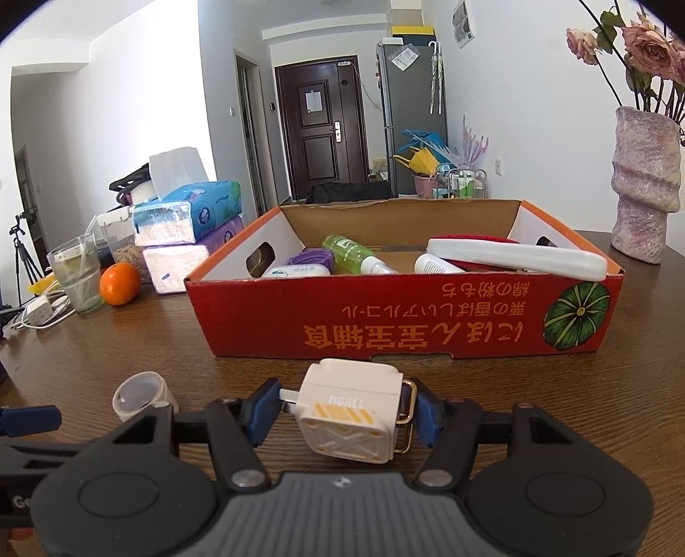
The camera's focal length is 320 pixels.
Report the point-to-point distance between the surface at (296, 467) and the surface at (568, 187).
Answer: 4.0 ft
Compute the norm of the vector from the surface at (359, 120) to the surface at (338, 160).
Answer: 2.2 ft
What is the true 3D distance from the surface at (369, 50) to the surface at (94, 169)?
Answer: 12.3 ft
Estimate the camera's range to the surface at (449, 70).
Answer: 6.5 ft
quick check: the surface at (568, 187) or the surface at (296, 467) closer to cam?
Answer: the surface at (296, 467)
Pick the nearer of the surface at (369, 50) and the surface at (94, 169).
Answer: the surface at (94, 169)
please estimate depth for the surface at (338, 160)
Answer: 13.9 ft
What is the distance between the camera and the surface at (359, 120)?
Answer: 12.9 ft
